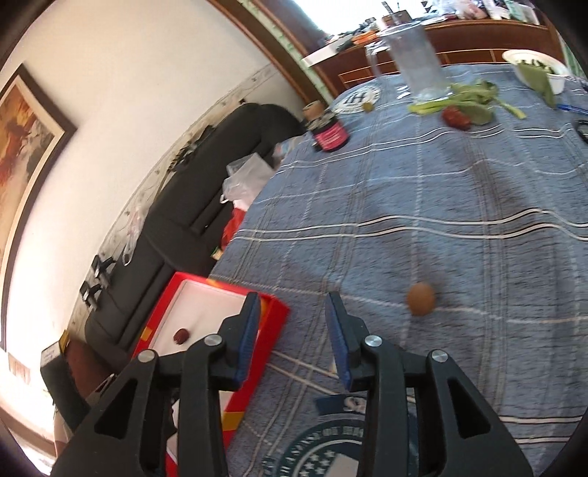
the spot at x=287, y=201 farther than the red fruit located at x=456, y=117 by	148 millimetres
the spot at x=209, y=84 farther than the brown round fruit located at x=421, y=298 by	942 millimetres
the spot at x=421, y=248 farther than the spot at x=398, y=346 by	29 millimetres
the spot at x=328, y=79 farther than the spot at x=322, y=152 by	596 millimetres
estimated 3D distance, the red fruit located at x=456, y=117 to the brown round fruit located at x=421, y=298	241 millimetres
